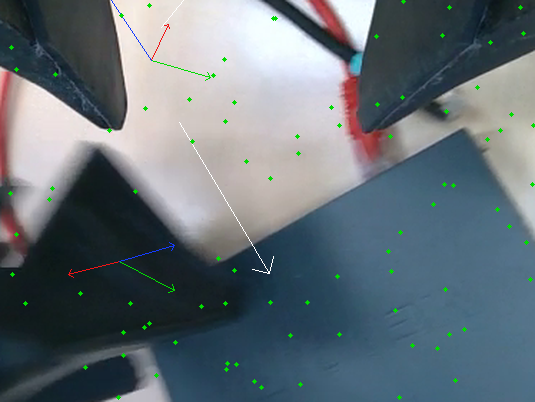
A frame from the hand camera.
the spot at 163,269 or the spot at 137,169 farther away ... The spot at 137,169.
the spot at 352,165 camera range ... 0.227m.
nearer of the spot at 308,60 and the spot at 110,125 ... The spot at 110,125.
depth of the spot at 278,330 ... 0.214m.
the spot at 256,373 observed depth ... 0.217m.
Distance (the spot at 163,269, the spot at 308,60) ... 0.113m.
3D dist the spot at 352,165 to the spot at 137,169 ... 0.110m.
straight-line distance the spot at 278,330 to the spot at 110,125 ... 0.111m.
